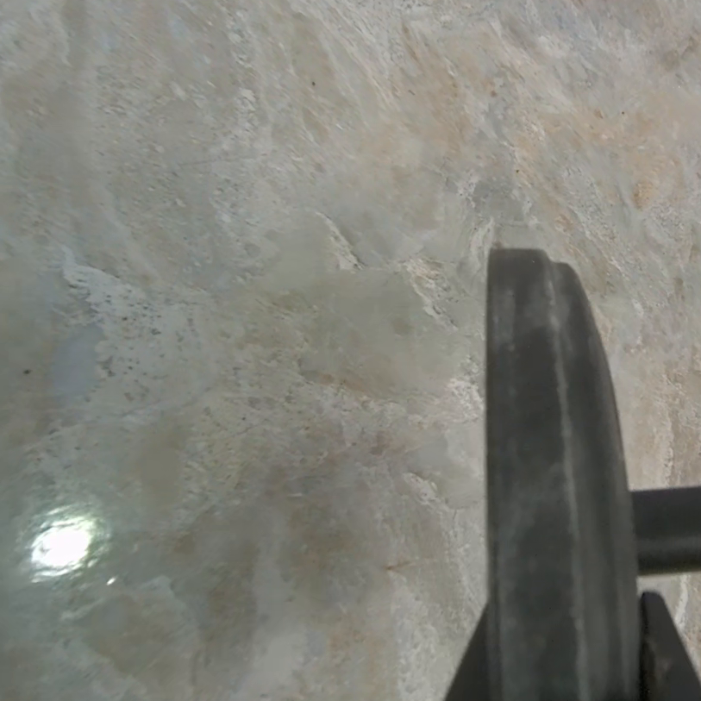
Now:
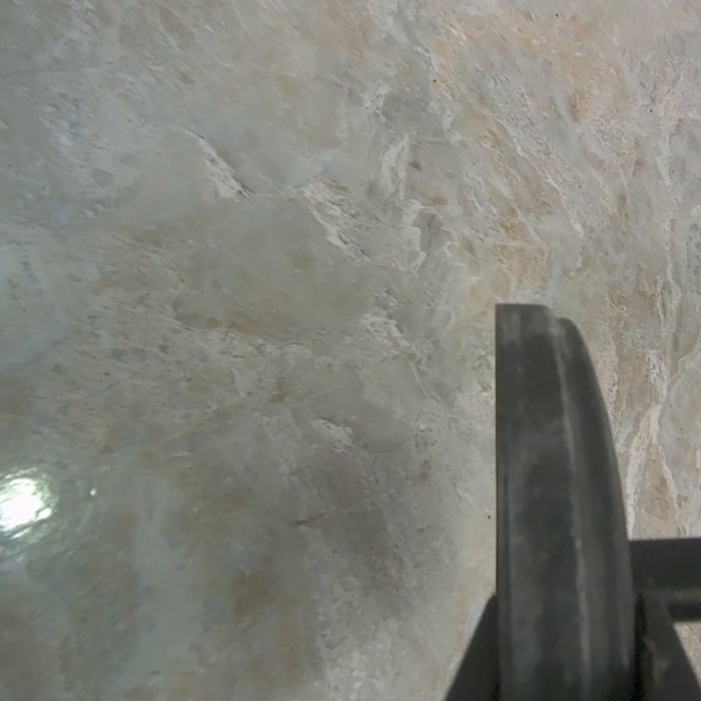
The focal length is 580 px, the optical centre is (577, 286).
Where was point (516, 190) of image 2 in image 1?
[584, 270]
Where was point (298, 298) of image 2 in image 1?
[397, 361]
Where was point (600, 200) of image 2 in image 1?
[659, 282]
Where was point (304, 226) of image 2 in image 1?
[405, 297]
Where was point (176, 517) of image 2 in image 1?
[289, 552]
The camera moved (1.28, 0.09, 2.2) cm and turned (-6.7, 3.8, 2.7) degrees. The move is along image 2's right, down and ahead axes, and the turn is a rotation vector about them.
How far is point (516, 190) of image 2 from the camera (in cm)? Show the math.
Match in image 1: (584, 270)
Lens distortion: small
Corrected for the turn = (584, 270) rotated by (6.7, -3.8, -2.7) degrees = (543, 202)
Parallax in x = 543 − 516 = 27 px
Pixels from centre = 543 − 577 = -34 px
Depth = (focal length × move right − pixels from centre × move ahead) / parallax = (580 × 1.28 − (-34) × 2.2) / 27 = (742.4 − (-74.8)) / 27 = 817.2 / 27 = 30.3 cm
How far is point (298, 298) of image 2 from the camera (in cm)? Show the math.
Match in image 1: (397, 361)
Lens distortion: small
Corrected for the turn = (397, 361) rotated by (6.7, -3.8, -2.7) degrees = (358, 303)
Parallax in x = 358 − 298 = 60 px
Pixels from centre = 358 − 577 = -219 px
Depth = (focal length × move right − pixels from centre × move ahead) / parallax = (580 × 1.28 − (-219) × 2.2) / 60 = (742.4 − (-481.8)) / 60 = 1224.2 / 60 = 20.4 cm
